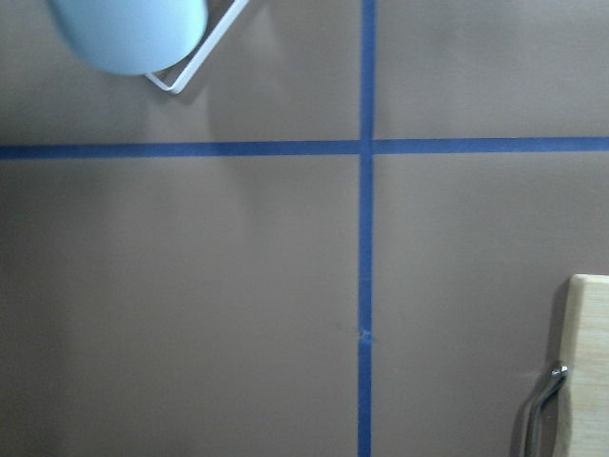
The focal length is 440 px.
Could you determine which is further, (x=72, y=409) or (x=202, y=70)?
(x=72, y=409)

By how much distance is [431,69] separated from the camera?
301 millimetres

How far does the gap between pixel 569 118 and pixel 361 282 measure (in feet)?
0.593

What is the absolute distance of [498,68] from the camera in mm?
299

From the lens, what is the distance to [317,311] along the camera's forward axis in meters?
0.322

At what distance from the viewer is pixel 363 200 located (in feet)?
1.025

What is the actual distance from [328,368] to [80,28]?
0.259m

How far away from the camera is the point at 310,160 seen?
0.311 m

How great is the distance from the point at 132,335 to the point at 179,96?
0.584ft

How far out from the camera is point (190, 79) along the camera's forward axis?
1.015 ft

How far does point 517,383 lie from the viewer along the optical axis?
0.320 metres

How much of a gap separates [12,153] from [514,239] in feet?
1.195

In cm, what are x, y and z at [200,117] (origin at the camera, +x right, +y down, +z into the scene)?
(-7.4, -8.0, 31.2)

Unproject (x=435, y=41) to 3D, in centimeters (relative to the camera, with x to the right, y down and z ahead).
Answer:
(8.8, -12.8, 29.9)

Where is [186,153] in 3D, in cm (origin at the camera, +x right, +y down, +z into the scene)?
(-8.4, -5.5, 31.5)

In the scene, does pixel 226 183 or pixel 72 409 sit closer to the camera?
pixel 226 183

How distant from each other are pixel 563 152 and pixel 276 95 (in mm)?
201

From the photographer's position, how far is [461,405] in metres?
0.324

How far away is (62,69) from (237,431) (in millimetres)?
292

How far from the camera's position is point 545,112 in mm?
301

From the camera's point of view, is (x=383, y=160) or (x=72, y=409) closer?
(x=383, y=160)
